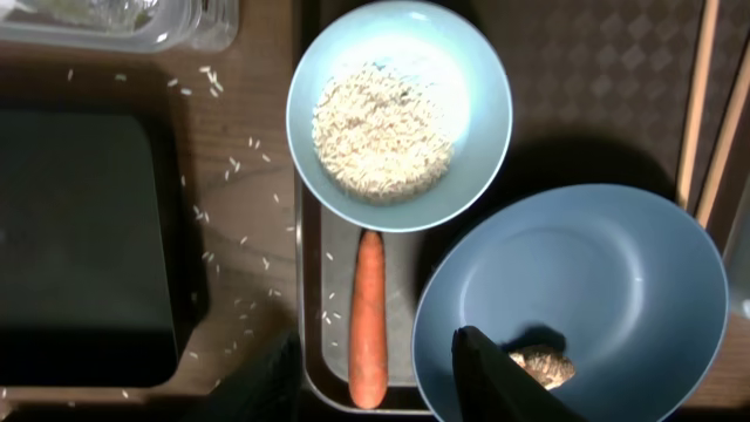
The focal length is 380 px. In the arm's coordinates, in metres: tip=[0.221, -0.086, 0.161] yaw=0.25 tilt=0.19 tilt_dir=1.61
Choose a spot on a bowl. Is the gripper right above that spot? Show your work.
Bowl: pixel (410, 35)
Spot straight below the gripper: (367, 207)
Offset right in the image ≈ 0.024 m
Offset up in the image ≈ 0.096 m
Image right, in the arm's axes = (cos(yaw), sin(yaw)) = (cos(0.25), sin(0.25)) = (0.969, 0.247)
Image up, in the arm's axes = (-sin(yaw), cos(yaw)) = (-0.247, 0.969)
Move = offset right * image right + offset up * image up = 0.024 * (0.969, 0.247) + 0.096 * (-0.247, 0.969) = (0.000, 0.099) m
Target = tip + move = (0.221, -0.086) + (0.000, 0.099) = (0.221, 0.013) m
Length of the move = sqrt(0.000^2 + 0.099^2) = 0.099 m
Lined up (within 0.02 m)? 0.099 >= 0.02, so no
